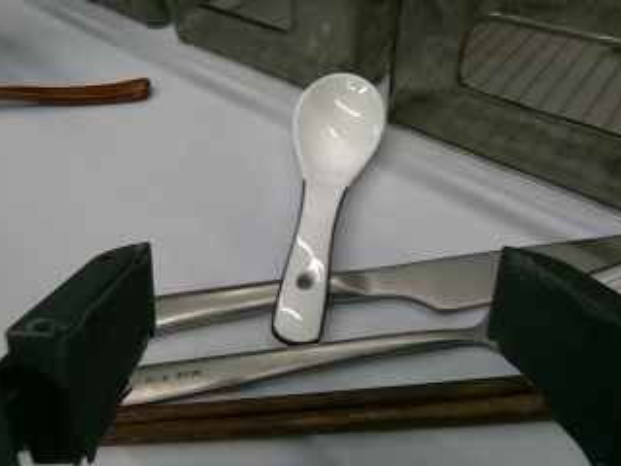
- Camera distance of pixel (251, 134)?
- 215 millimetres
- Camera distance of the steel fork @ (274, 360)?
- 134 millimetres
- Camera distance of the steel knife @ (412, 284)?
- 151 millimetres
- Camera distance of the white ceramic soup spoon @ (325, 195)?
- 167 millimetres
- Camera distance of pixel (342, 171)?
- 181 millimetres
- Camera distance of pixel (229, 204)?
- 183 millimetres
